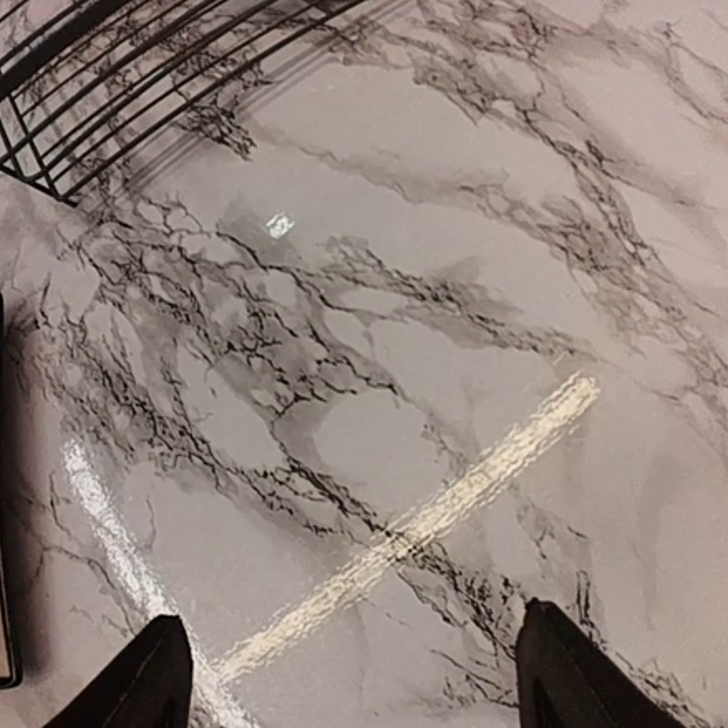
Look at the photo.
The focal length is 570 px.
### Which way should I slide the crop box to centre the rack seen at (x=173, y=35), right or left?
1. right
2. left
2

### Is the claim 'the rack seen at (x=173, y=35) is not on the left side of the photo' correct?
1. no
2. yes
1

